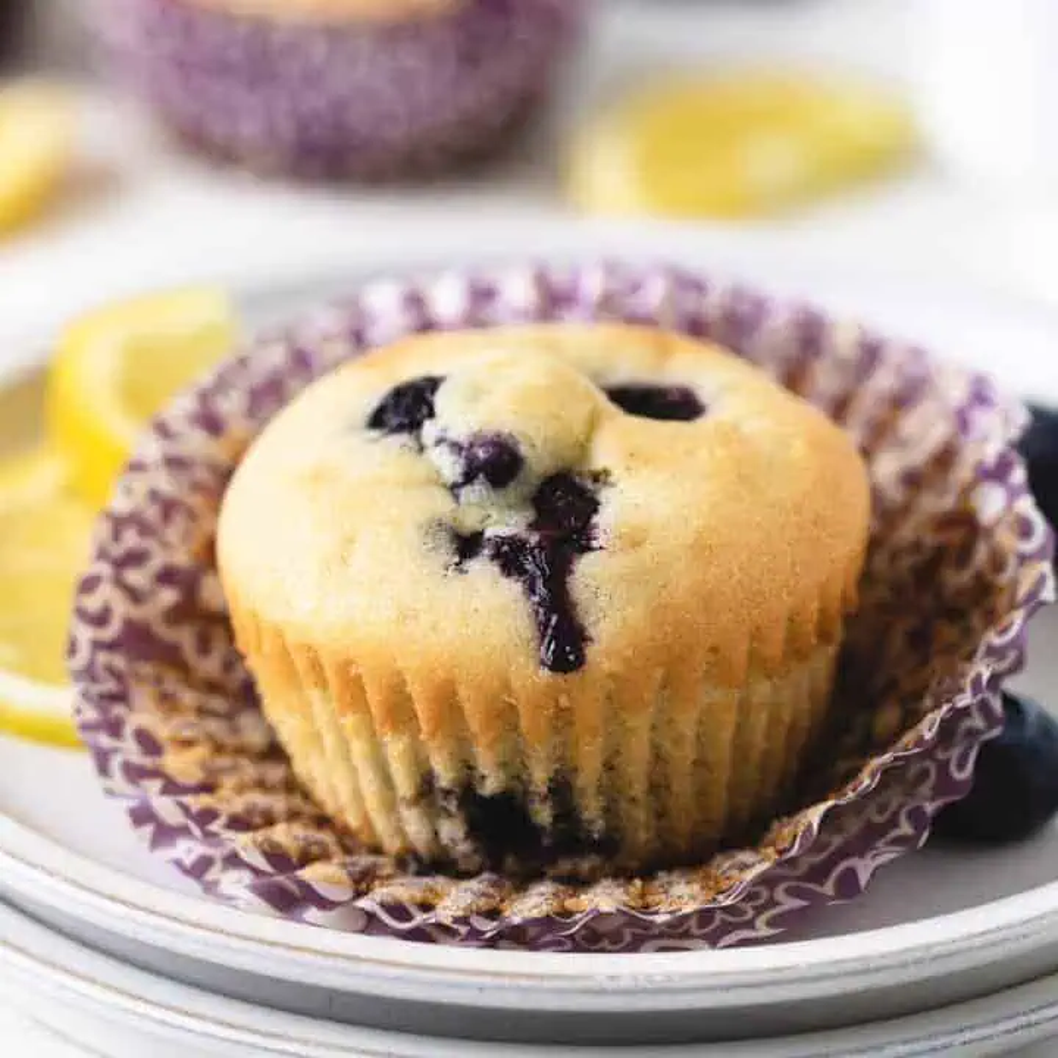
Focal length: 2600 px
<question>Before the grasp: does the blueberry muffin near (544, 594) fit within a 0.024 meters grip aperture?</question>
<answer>no</answer>
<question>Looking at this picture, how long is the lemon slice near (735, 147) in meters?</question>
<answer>close to 0.059 meters</answer>
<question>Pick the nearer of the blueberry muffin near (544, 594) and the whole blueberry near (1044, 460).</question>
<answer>The blueberry muffin, by the look of it.</answer>
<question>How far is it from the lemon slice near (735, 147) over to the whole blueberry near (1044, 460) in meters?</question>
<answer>~0.171 meters</answer>
